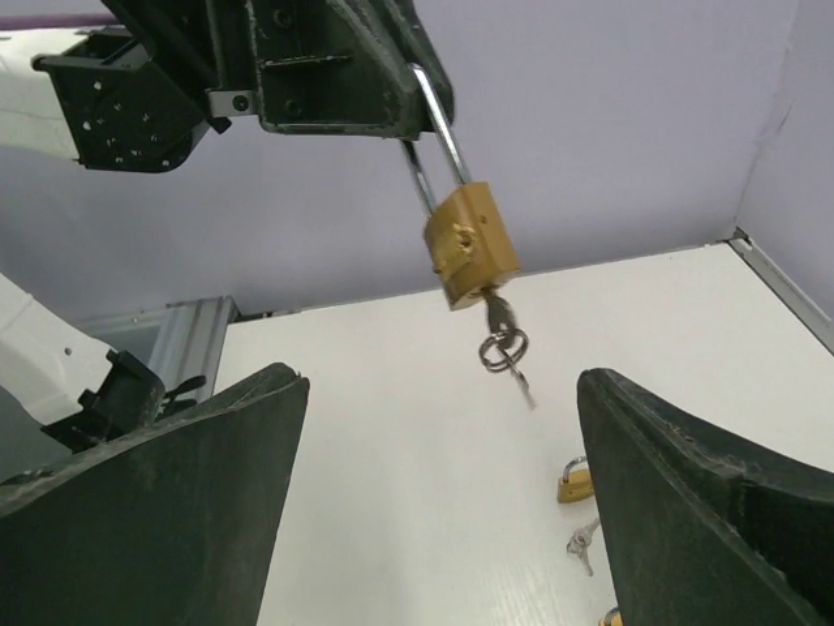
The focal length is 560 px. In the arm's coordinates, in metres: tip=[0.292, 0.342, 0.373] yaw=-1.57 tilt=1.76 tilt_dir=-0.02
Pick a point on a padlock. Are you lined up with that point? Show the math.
Padlock: at (469, 244)
Where the gripper would land if lowered straight down: below the picture
Error right in the picture ≈ 0.011 m
Error up in the picture ≈ 0.021 m
Picture right, in the arm's axes = (cos(yaw), sin(yaw)) = (cos(-1.57), sin(-1.57)) = (0.001, -1.000)
Picture up, in the arm's axes = (-sin(yaw), cos(yaw)) = (1.000, 0.001)
Move = error right × picture right + error up × picture up = 0.011 × (0.001, -1.000) + 0.021 × (1.000, 0.001) = (0.021, -0.011) m
New position = tip + move = (0.292, 0.342) + (0.021, -0.011) = (0.313, 0.331) m
Distance to move = √(0.021² + (-0.011)²) = 0.024 m
Lined up (within 0.02 m)? 0.024 ≥ 0.02, so no
